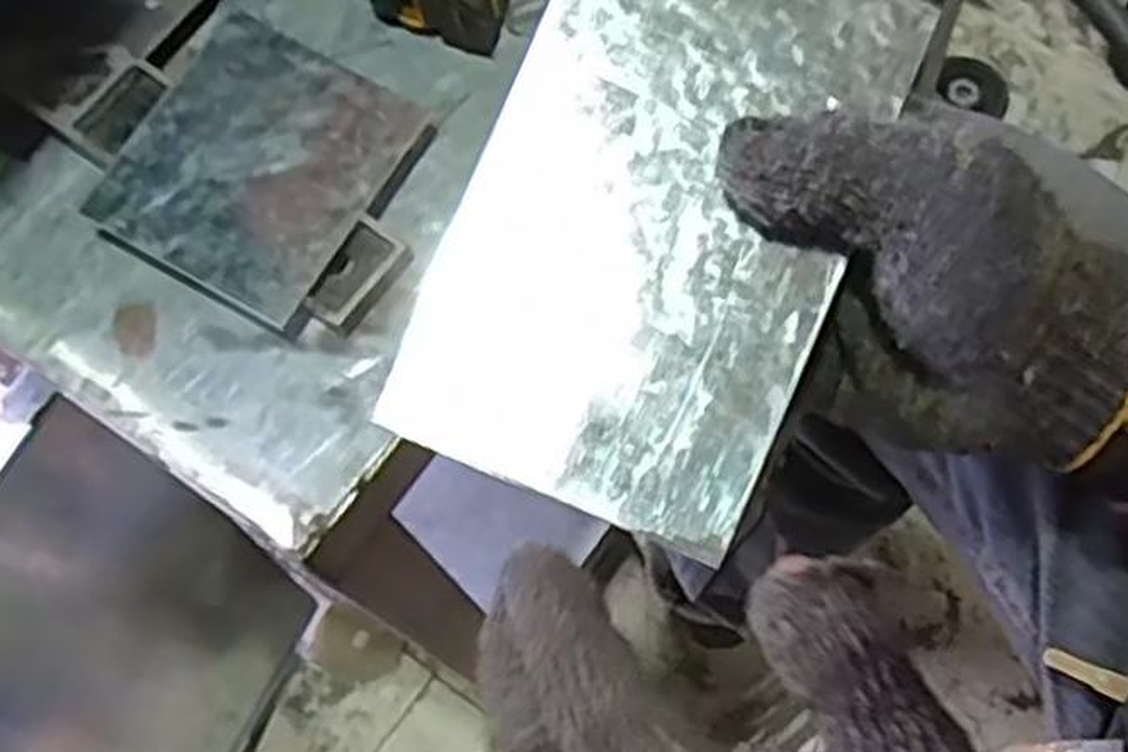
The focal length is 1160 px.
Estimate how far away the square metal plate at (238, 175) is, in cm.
47.4
